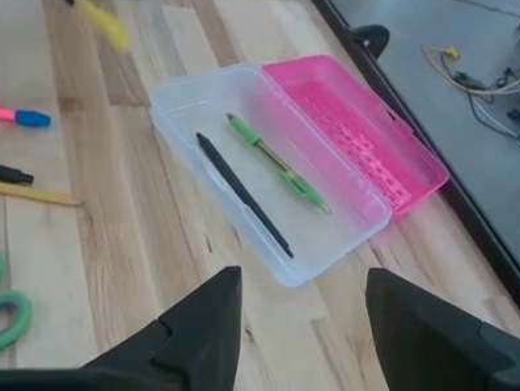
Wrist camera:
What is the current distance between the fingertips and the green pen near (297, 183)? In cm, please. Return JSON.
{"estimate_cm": 29.1}

